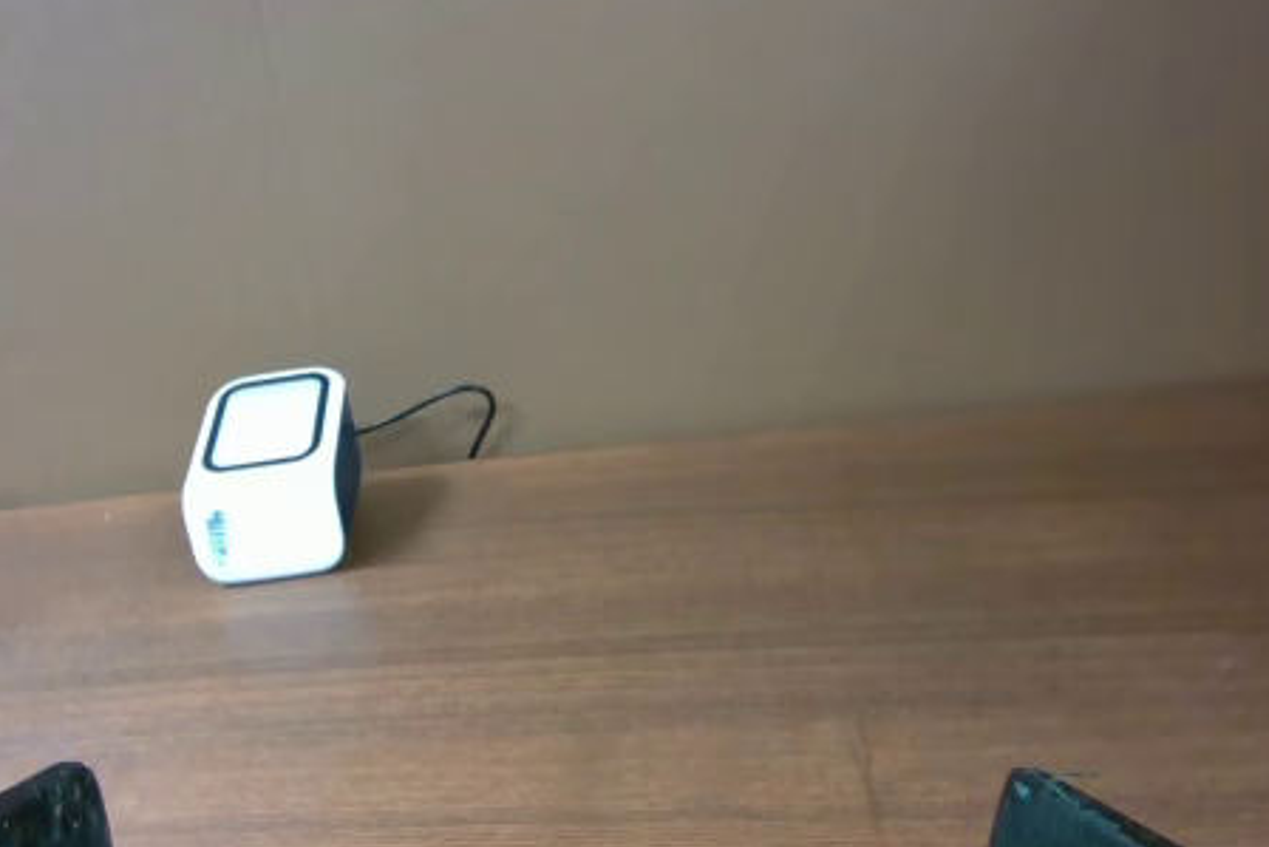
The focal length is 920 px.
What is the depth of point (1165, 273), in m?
0.565
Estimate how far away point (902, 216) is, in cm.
56.5
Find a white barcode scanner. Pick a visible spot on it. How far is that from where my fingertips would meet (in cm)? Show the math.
Where the fingertips would meet: at (547, 810), depth ~ 9.5 cm
White barcode scanner: at (279, 463), depth ~ 52.3 cm
Ahead = object depth - fingertip depth = 52.3 - 9.5 = 42.8 cm
Right of the fingertips ~ -15.4 cm
Down from the fingertips ~ -4.0 cm
Straight-line distance = sqrt(ahead**2 + right**2 + down**2) = sqrt(42.8**2 + (-15.4)**2 + (-4.0)**2) = 45.7 cm
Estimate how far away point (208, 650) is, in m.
0.476
